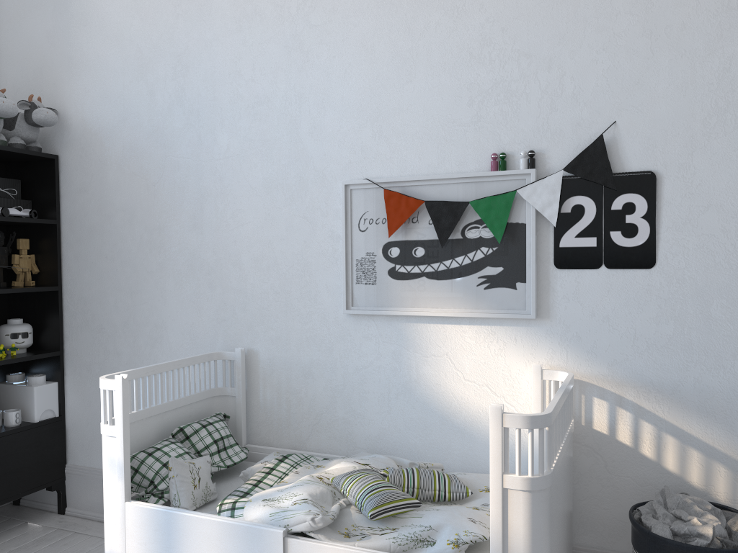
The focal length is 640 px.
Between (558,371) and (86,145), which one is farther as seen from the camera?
(86,145)

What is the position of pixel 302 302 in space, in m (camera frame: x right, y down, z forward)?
(-0.26, 0.08, 2.48)

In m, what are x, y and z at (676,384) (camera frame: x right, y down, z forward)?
(0.95, 0.32, 1.97)

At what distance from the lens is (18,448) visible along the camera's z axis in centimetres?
276

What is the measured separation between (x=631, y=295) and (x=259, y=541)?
134cm

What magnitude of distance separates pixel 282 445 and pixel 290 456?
0.33m

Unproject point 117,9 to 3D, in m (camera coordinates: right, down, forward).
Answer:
(-1.10, -1.19, 2.79)

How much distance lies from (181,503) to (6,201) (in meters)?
1.73

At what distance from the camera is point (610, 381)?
205 centimetres

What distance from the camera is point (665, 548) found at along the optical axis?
5.43ft

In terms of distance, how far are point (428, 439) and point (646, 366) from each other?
0.78m

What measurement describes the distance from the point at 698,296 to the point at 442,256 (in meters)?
0.81

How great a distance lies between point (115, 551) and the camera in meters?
2.00

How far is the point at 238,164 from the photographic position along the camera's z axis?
8.44 ft

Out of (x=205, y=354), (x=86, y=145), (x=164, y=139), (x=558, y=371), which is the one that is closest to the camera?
(x=558, y=371)

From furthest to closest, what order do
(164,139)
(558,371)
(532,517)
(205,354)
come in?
(164,139), (205,354), (558,371), (532,517)

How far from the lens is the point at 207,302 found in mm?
2656

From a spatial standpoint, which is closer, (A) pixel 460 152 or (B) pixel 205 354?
(A) pixel 460 152

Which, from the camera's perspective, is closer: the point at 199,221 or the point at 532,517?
the point at 532,517

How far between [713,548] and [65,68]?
10.1 feet

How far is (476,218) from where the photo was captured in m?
2.17

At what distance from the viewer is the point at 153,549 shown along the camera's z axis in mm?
1927

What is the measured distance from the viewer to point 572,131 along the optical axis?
2065mm
